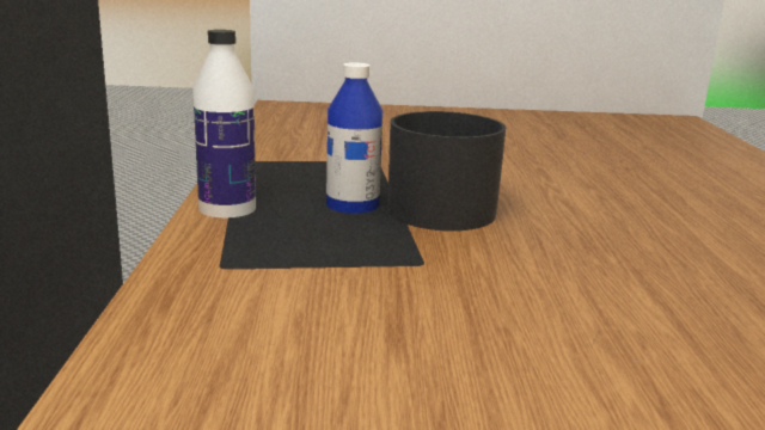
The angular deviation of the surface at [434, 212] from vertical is 1 degree.
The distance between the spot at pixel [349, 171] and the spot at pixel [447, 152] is 12cm.
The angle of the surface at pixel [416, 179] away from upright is 1 degree.
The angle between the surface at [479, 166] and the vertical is 1 degree.
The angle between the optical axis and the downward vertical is 70 degrees.
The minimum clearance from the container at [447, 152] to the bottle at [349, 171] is 1cm.
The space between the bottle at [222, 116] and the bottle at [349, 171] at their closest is 8cm.
